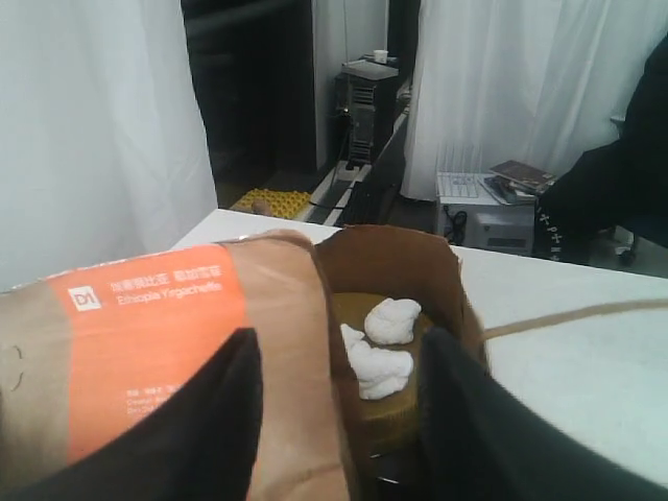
In the real scene, the gold-lidded jar near (401, 413) and pixel (553, 414) are separated by 34 cm, point to point.
In the real scene, pixel (120, 385) and pixel (356, 38) are separated by 244 cm, point to point.
In the real scene, pixel (117, 193) and pixel (165, 478) are separated by 66 cm, point to point.
